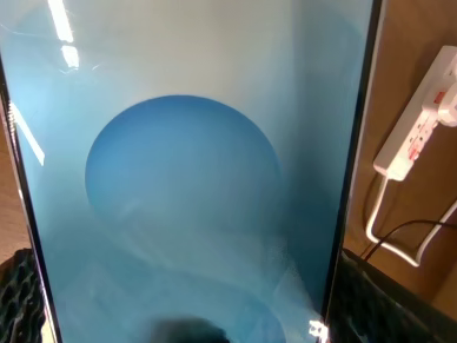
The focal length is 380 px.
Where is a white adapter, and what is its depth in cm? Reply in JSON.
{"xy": [438, 100], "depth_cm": 50.5}
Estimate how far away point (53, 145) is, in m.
0.079
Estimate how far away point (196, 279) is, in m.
0.090
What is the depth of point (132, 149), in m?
0.081
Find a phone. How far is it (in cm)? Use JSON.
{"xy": [181, 50], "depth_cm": 7.5}
